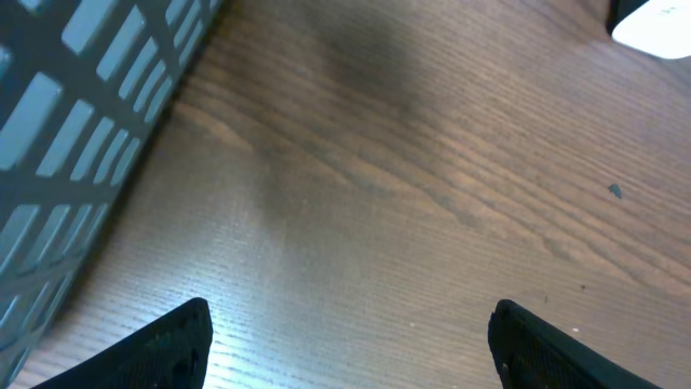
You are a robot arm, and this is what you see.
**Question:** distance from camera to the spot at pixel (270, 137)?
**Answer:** around 245 mm

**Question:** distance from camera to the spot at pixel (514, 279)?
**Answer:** around 279 mm

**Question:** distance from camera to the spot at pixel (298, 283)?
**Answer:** around 242 mm

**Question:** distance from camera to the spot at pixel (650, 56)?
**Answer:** around 329 mm

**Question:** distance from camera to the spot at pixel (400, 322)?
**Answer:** around 256 mm

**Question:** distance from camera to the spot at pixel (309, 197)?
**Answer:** around 248 mm

